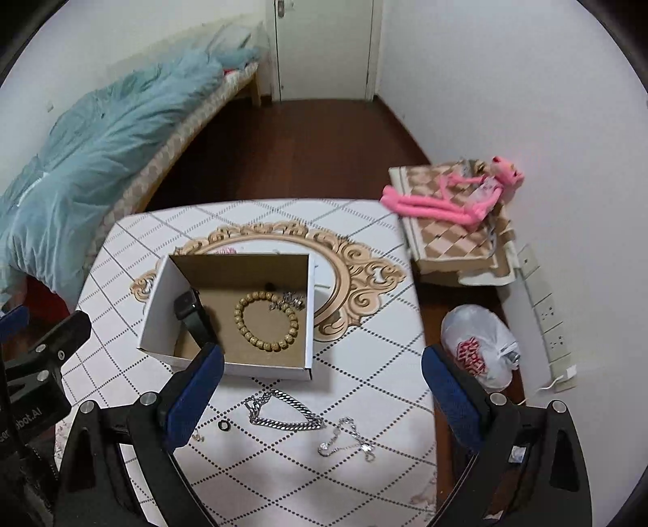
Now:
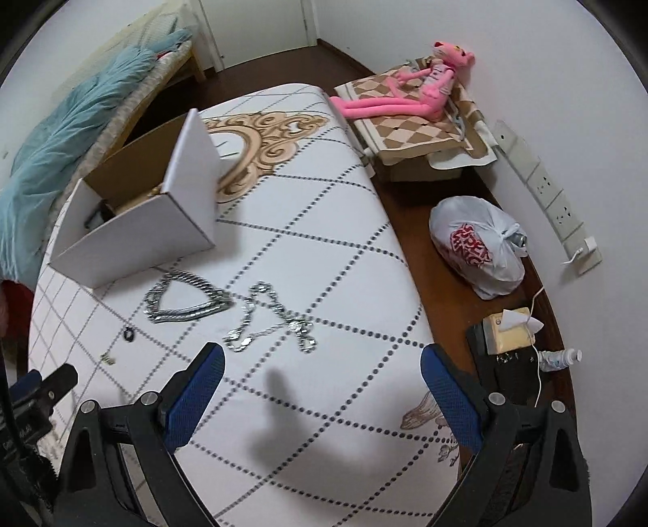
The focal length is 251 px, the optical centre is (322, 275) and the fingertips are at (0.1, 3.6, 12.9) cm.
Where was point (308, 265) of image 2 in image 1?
[378, 410]
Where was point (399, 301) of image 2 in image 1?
[426, 439]
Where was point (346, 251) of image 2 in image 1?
[403, 405]
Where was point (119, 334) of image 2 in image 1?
[211, 420]
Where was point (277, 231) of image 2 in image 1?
[360, 381]
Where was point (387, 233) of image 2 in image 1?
[428, 395]
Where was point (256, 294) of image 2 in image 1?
[342, 423]
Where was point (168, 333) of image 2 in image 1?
[267, 434]
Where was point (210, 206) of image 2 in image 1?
[311, 346]
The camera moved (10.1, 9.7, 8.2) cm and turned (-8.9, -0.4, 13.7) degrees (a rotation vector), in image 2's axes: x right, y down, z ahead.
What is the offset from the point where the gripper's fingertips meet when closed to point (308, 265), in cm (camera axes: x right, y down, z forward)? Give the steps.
Match in image 1: (378, 410)
Lens distortion: too large to triangulate
Estimated depth ≈ 17.5 cm
Right of the camera = (x - centre x) * depth / focal length = (308 - 322) * 17.5 / 251 = -1.0 cm
Down from the camera = (y - centre y) * depth / focal length = (265 - 275) * 17.5 / 251 = -0.7 cm
Offset = (right, down, depth) - fingertips = (-1.0, -0.7, 17.5) - (0.1, 3.6, 12.9) = (-1.1, -4.3, 4.6) cm
Between the fingers? no
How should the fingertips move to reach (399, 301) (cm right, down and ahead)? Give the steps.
Match in image 1: (426, 439)
Lens distortion: too large to triangulate
Estimated depth ≈ 15.7 cm
Right of the camera ≈ 5.0 cm
Down from the camera ≈ 1.7 cm
Offset = (right, down, depth) - fingertips = (5.0, 1.7, 15.7) - (0.1, 3.6, 12.9) = (4.9, -1.9, 2.8) cm
Between the fingers? no
